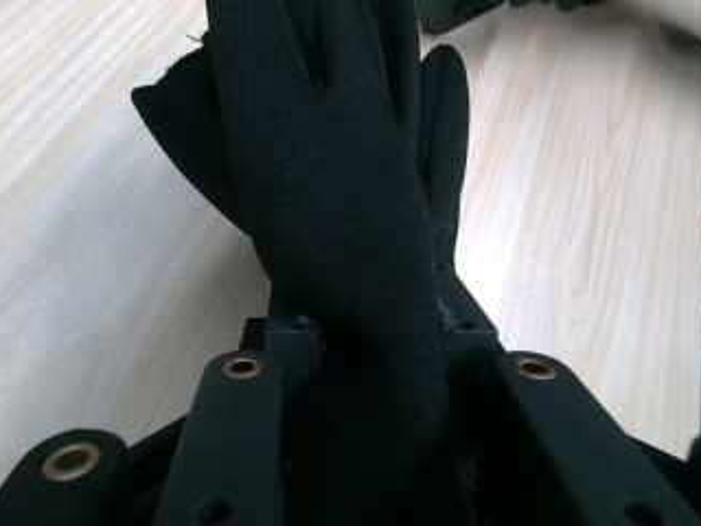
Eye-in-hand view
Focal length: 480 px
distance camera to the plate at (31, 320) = not in frame
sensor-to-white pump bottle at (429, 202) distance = white pump bottle not visible
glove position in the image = (336, 185)
